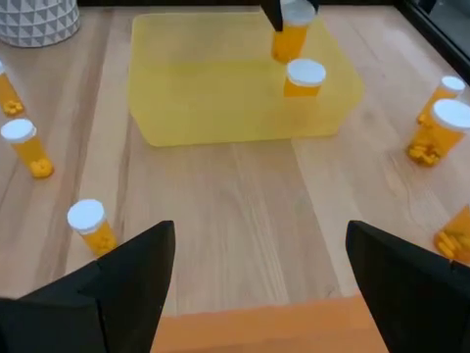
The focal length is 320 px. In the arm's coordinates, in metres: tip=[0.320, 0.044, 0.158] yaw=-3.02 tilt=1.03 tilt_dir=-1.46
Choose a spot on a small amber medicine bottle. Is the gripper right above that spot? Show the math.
Small amber medicine bottle: at (87, 221)
Going straight down, the gripper lands at: (237, 340)
Offset right in the picture ≈ -0.113 m
Offset up in the picture ≈ 0.066 m
Picture right, in the arm's axes = (cos(yaw), sin(yaw)) = (cos(-3.02), sin(-3.02)) = (-0.993, -0.121)
Picture up, in the arm's axes = (-sin(yaw), cos(yaw)) = (0.121, -0.993)
Move = offset right × picture right + offset up × picture up = -0.113 × (-0.993, -0.121) + 0.066 × (0.121, -0.993) = (0.120, -0.052) m
Goal = tip + move = (0.320, 0.044) + (0.120, -0.052) = (0.440, -0.008) m
Length of the move = √(0.120² + (-0.052)²) = 0.131 m
Lined up (within 0.02 m)? 0.131 ≥ 0.02, so no
